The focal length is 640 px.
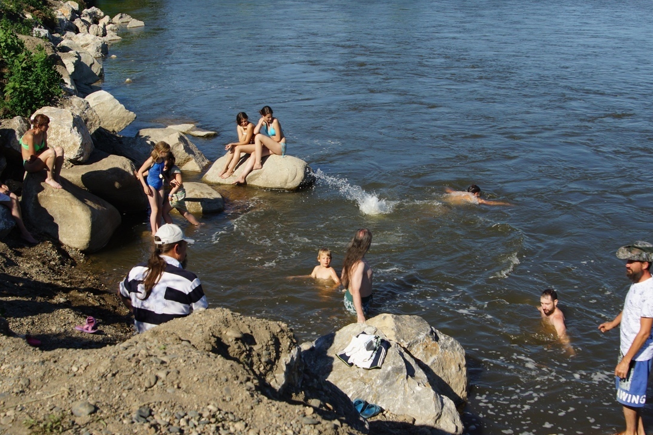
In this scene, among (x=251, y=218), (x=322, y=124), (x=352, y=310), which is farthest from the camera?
(x=322, y=124)

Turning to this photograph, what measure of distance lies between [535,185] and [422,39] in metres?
17.9

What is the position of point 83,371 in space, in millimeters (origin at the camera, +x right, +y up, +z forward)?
(-1862, -1183, 5007)

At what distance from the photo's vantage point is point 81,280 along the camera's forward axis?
948 cm

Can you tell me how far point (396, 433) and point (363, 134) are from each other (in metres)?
12.0

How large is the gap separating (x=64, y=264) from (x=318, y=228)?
4.33 metres

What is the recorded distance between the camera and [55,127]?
11.6m

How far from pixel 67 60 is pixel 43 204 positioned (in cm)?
1275

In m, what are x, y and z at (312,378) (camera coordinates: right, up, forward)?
(-0.13, -1.47, 5.90)

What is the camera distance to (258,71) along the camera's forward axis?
24480 millimetres

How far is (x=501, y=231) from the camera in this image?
11.7 metres

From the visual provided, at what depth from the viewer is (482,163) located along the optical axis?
1508 centimetres

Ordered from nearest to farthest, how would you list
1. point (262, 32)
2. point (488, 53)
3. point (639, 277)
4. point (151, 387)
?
point (151, 387)
point (639, 277)
point (488, 53)
point (262, 32)

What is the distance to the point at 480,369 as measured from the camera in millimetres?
7816

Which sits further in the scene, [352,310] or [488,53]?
[488,53]

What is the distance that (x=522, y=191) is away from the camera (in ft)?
44.2

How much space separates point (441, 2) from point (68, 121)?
37.2 m

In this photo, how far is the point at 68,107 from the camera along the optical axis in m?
12.9

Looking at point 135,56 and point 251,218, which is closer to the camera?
point 251,218

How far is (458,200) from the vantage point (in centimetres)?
1290

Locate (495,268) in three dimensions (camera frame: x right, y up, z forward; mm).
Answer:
(2706, -823, 10255)

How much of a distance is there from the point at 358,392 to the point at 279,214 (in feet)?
21.2
